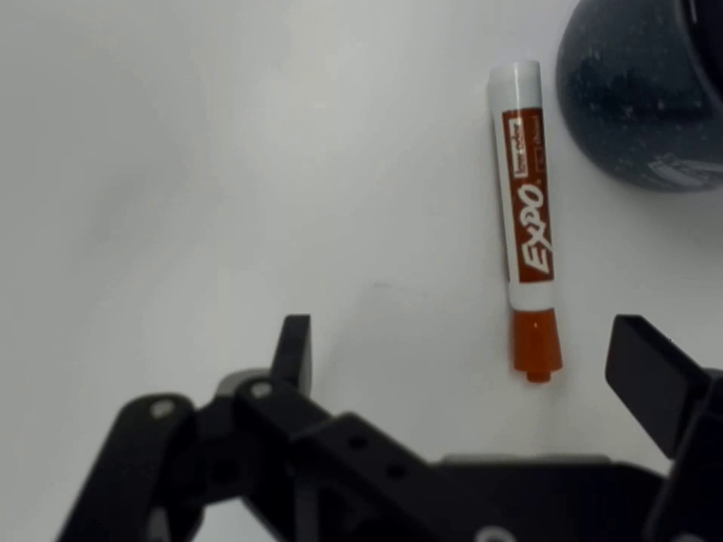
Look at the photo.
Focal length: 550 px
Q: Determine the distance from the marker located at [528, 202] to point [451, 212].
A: Just about 3.0 cm.
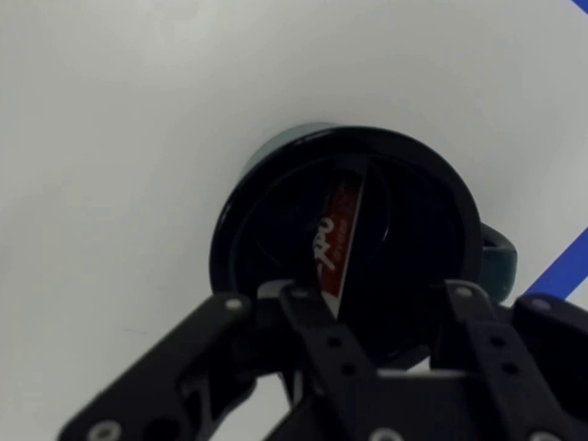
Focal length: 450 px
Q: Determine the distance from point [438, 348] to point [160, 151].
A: Just about 17.7 cm.
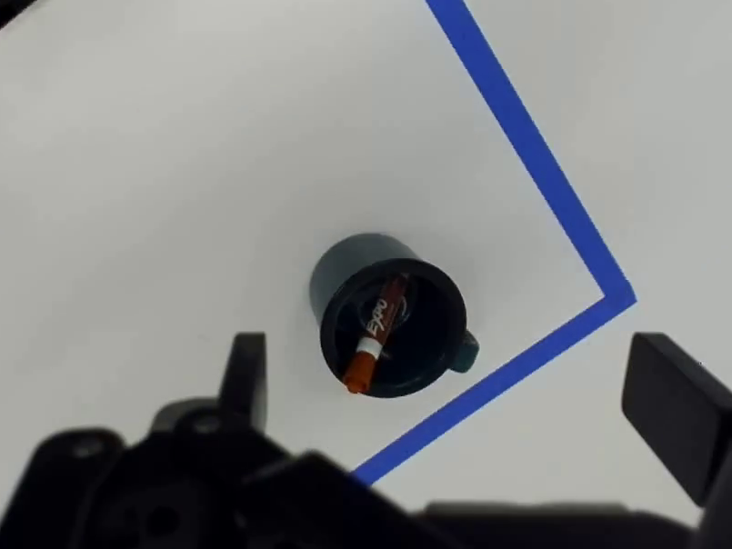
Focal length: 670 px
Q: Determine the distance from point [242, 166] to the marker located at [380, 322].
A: Just about 16.0 cm.
